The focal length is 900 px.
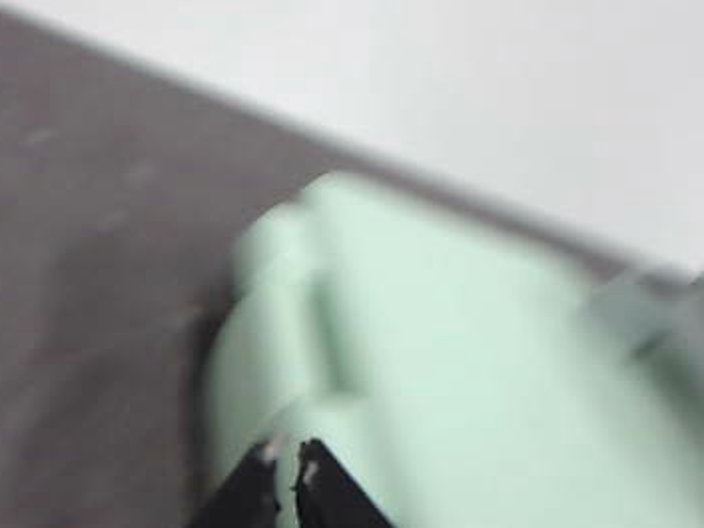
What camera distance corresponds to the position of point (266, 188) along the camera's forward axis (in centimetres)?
63.5

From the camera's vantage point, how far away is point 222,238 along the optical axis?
53.7 centimetres

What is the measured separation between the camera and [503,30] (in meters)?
0.750

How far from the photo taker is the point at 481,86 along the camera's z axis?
773 millimetres

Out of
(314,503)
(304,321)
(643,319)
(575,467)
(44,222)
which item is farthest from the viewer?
(44,222)

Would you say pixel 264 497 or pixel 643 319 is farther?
pixel 643 319

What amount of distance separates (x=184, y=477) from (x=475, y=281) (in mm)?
159

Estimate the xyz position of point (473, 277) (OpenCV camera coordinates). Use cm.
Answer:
(5.6, 0.6, 42.4)

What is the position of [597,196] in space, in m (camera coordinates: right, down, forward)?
(0.226, -0.063, 0.856)

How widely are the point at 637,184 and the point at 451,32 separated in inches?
9.55

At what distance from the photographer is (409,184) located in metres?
0.796

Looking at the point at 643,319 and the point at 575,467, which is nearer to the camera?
the point at 575,467

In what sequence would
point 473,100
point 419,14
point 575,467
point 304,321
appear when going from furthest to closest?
point 473,100 → point 419,14 → point 304,321 → point 575,467

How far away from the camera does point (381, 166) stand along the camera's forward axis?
79.4 cm

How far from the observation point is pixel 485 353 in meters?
0.359

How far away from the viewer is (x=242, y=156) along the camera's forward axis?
666mm

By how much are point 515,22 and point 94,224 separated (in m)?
0.421

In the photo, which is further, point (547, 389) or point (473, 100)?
point (473, 100)

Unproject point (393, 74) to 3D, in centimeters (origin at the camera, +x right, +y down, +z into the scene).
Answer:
(3.4, -15.7, 75.2)

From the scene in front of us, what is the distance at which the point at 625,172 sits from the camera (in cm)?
84.7

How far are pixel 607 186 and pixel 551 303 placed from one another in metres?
0.441

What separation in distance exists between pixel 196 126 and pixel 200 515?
598 mm

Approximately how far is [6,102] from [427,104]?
35.7 centimetres
